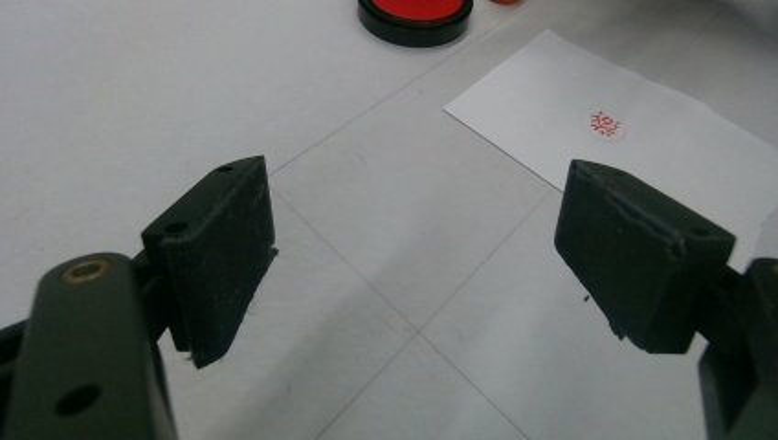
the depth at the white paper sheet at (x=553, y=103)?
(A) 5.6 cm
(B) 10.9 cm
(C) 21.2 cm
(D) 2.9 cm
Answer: (C) 21.2 cm
